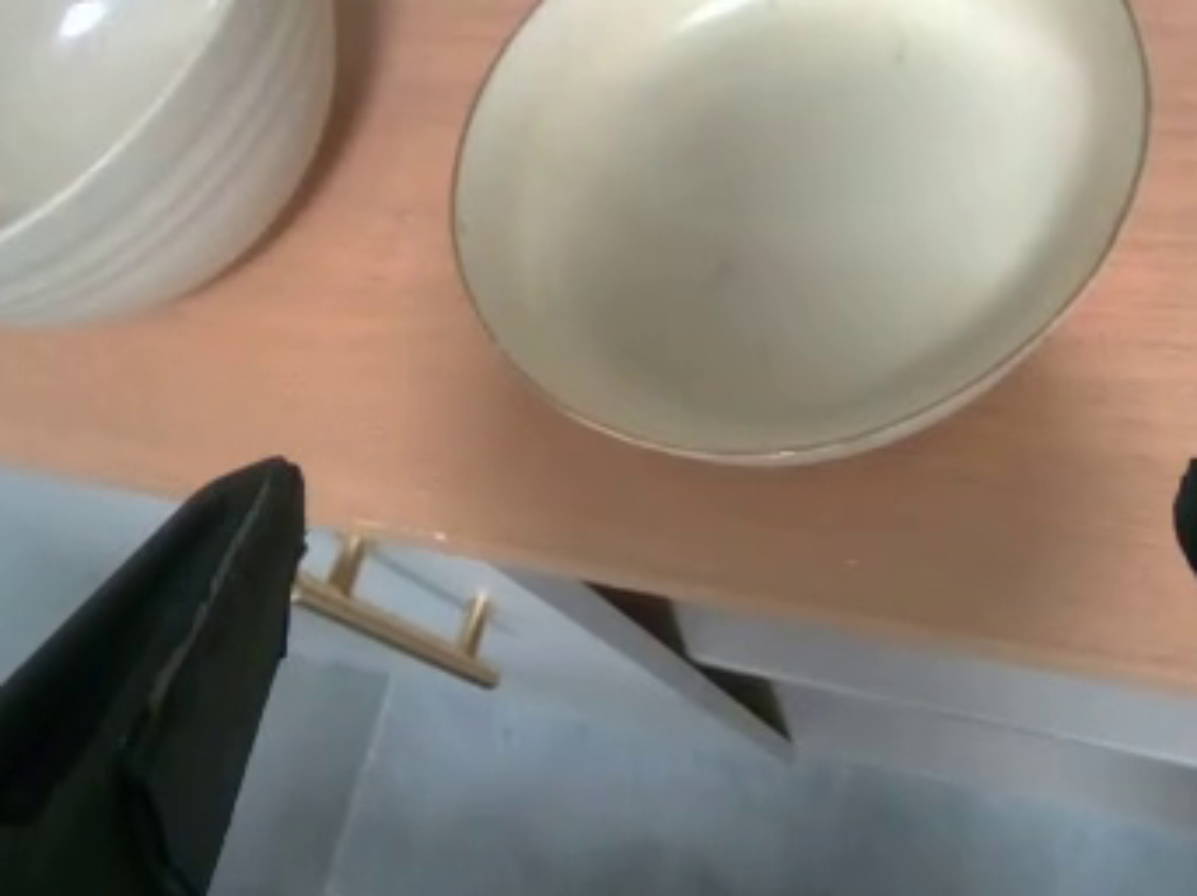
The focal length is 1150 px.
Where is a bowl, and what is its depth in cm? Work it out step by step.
Pixel: (813, 117)
Opposite edges: (456, 176), (1135, 176)
Size in pixels = 1135 − 456 = 679 px
Actual size ≈ 14.7 cm
Depth = focal length × actual size ÷ size in pixels = 1150 × 14.7 ÷ 679 = 24.9 cm
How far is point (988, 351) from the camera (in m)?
0.232
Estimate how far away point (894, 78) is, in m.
0.267
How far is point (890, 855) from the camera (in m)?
0.910
